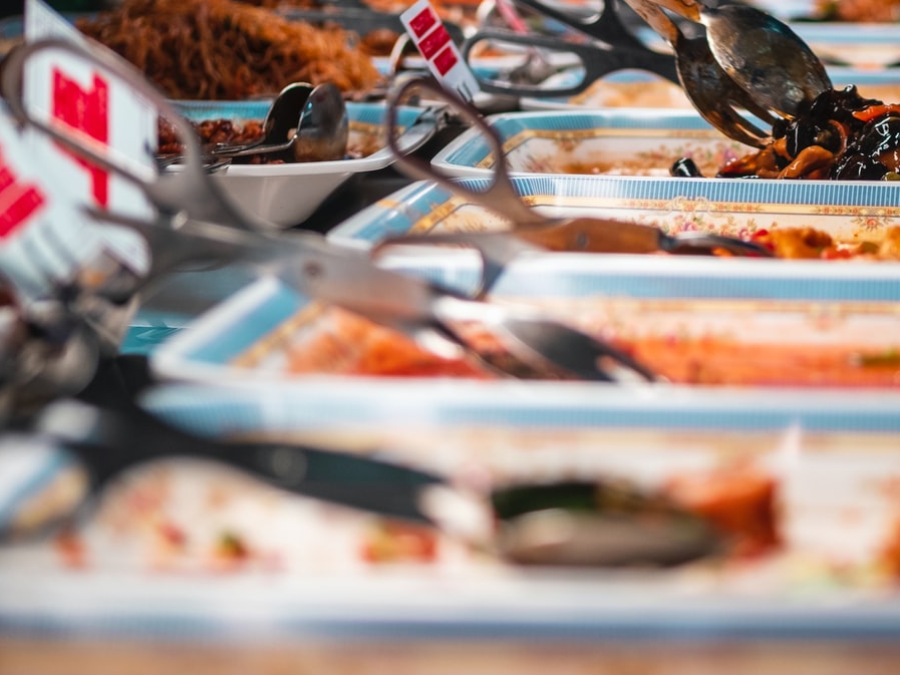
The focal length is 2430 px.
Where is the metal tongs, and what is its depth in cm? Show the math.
Location: (312, 255)
Opposite edges: (6, 98), (653, 376)
Apparent size = √((653 - 6)² + (376 - 98)²) = 704 px
Actual size ≈ 20.9 cm
Depth = focal length · actual size / apparent size = 2430 · 20.9 / 704 = 72.1 cm
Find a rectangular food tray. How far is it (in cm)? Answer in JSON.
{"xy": [837, 312], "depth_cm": 79.6}
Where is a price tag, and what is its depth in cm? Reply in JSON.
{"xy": [91, 120], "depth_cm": 75.6}
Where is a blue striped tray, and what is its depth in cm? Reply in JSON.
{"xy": [812, 476], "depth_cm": 66.9}
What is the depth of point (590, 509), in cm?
62.3
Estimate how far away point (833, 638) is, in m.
0.567
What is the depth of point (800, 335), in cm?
79.2
